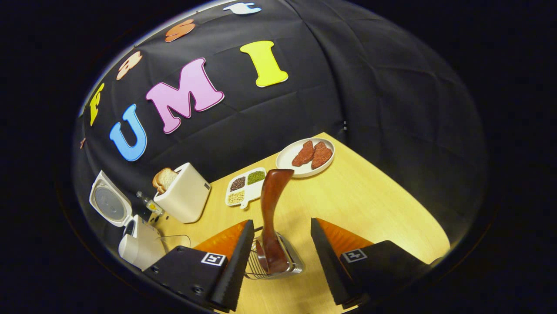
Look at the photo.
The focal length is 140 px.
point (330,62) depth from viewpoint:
53.8 cm
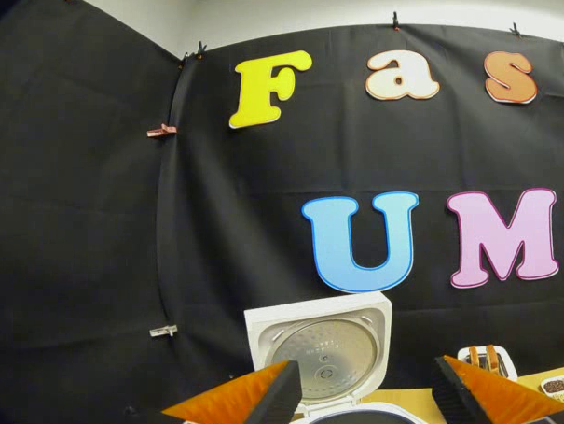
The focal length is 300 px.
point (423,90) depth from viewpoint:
78.6 cm
